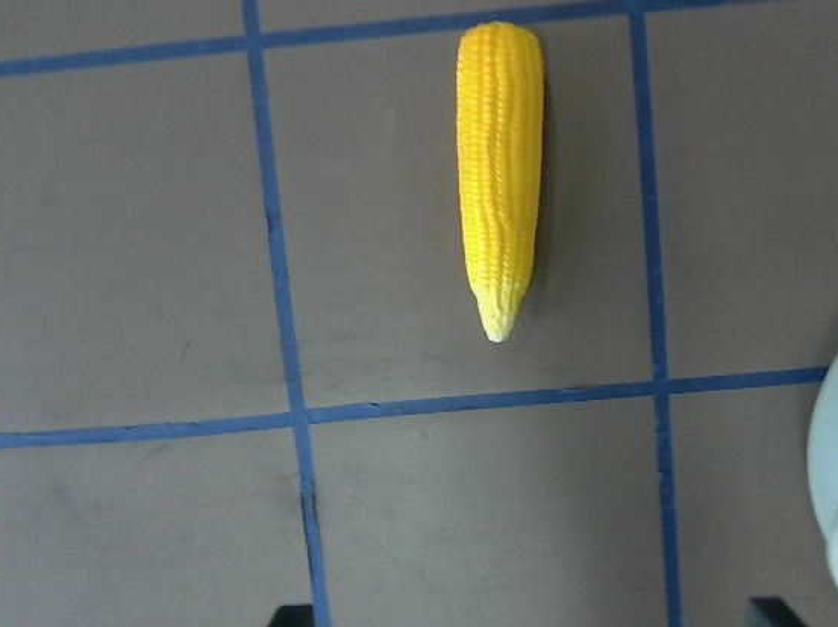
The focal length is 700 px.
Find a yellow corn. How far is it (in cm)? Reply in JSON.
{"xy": [500, 56], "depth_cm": 39.4}
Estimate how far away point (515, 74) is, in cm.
39.5
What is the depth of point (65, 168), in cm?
44.9
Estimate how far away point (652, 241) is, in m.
0.45
